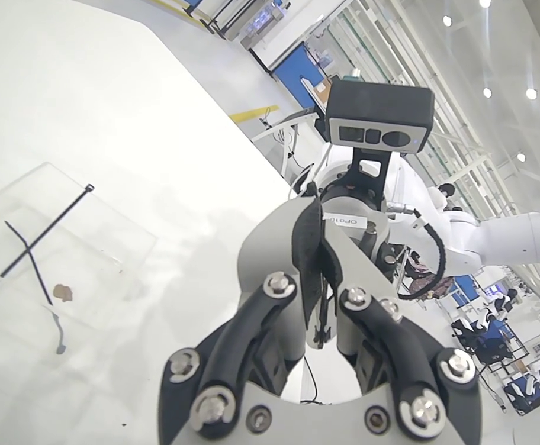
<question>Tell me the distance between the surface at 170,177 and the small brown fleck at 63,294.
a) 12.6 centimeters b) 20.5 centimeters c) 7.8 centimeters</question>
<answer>b</answer>
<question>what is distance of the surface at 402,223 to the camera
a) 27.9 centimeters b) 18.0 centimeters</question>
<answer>a</answer>
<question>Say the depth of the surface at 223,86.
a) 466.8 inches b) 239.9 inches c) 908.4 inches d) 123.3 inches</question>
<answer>d</answer>
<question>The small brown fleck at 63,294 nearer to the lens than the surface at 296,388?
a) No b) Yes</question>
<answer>b</answer>
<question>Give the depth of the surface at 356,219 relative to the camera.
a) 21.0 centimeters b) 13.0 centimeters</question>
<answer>a</answer>
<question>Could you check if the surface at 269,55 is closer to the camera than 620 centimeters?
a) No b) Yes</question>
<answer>b</answer>
